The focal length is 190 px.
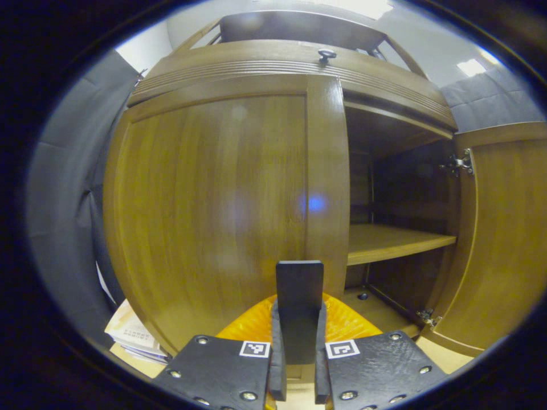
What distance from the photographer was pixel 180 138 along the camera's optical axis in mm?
157

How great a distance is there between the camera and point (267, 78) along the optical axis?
150 mm

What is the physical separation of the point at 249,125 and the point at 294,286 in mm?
159

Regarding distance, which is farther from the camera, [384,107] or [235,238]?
[384,107]

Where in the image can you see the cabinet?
(296, 68)

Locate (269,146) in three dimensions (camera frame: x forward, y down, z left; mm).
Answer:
(155, -59, 4)

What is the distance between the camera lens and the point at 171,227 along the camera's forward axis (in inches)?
6.28

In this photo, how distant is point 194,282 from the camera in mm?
160

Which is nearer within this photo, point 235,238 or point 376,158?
point 235,238

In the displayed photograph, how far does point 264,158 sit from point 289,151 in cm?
2.3

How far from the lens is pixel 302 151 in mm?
153

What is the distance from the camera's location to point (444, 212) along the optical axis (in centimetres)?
25.5

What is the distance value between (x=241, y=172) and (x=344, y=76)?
215 millimetres

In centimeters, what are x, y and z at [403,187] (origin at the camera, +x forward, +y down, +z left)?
(40.4, -5.7, -35.1)

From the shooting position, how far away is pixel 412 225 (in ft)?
1.19

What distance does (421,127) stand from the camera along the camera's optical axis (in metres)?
0.21

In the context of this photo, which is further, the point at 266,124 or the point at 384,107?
the point at 384,107

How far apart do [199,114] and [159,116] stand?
5.7cm
